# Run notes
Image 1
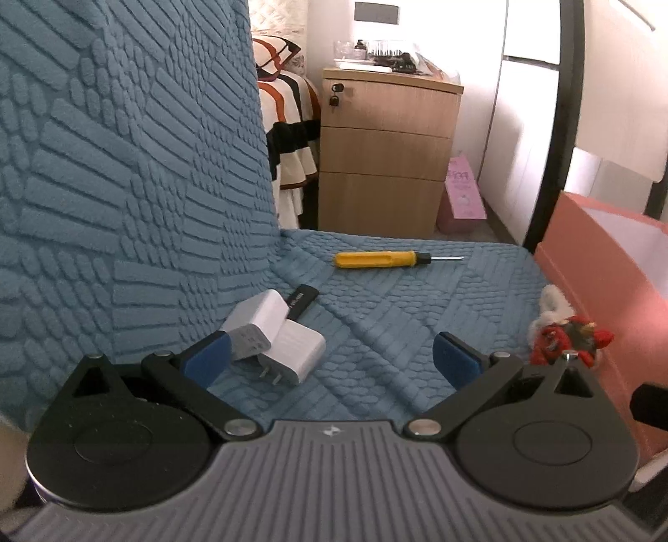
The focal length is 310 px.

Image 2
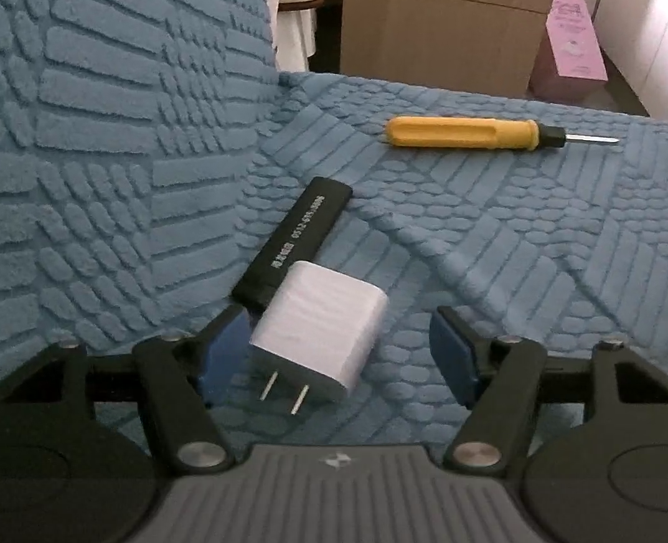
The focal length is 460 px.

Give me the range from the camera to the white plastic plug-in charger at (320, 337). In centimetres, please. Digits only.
17.2
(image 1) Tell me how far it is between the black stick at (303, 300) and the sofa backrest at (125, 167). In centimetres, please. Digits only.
22.2
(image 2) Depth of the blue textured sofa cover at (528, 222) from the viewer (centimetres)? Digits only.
23.7
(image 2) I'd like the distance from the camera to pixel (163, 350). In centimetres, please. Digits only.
9.6
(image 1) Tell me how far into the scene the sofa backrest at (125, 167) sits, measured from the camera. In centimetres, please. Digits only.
13.2
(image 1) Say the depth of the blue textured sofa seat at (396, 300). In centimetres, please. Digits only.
32.9
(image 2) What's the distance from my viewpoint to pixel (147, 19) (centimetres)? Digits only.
14.5
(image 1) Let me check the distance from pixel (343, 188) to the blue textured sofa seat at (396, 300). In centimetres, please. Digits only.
69.2
